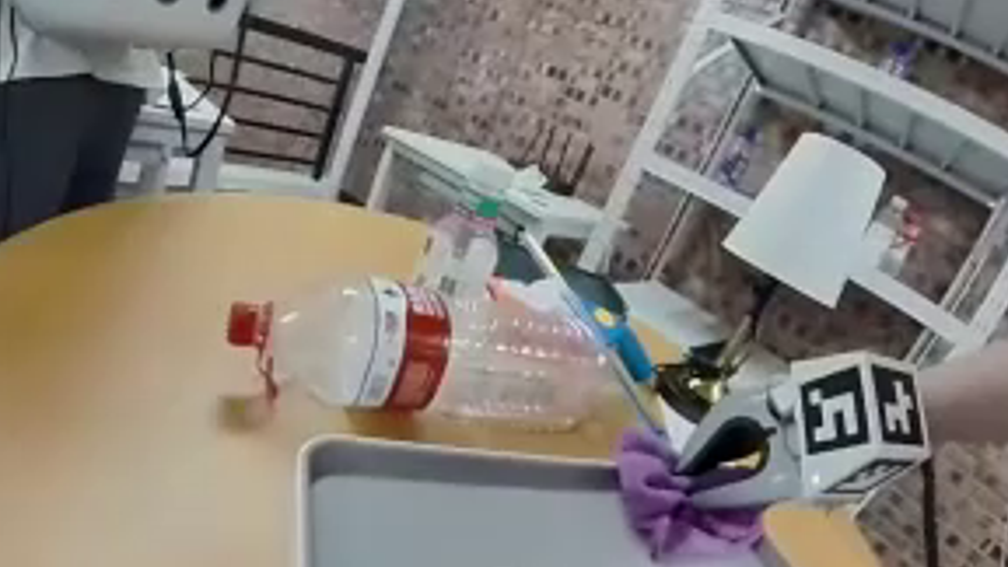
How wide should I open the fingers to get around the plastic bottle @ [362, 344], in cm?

Something like 9.2 centimetres.

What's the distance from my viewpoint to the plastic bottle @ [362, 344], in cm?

The plastic bottle @ [362, 344] sits about 37.0 centimetres away.

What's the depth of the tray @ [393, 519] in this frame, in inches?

I'd say 12.2 inches.

